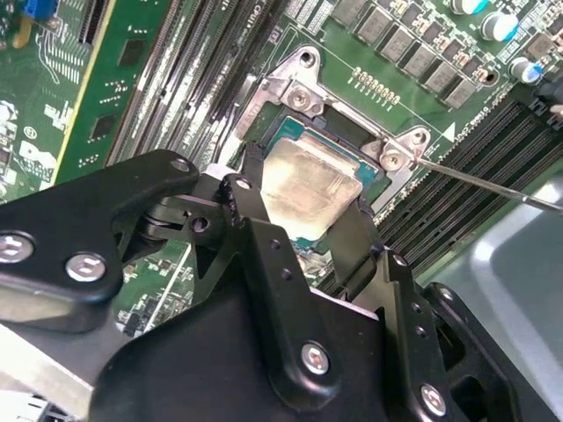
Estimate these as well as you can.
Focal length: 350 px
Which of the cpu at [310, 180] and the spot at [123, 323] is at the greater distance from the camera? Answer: The spot at [123, 323]
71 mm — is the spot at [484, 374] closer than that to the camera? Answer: Nope
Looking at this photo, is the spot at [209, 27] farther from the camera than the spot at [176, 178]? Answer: Yep
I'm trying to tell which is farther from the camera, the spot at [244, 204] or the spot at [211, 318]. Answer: The spot at [244, 204]
